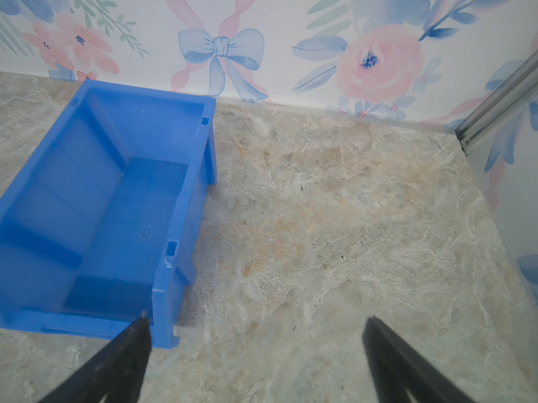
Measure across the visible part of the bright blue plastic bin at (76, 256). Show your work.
Physical size ≈ 24.4 cm
Opposite edges: (69, 333), (105, 82)
Apparent size = √((105 - 69)² + (333 - 82)²) = 254 px
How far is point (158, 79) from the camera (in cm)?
43.5
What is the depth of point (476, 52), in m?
0.367
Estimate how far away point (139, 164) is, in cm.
34.4
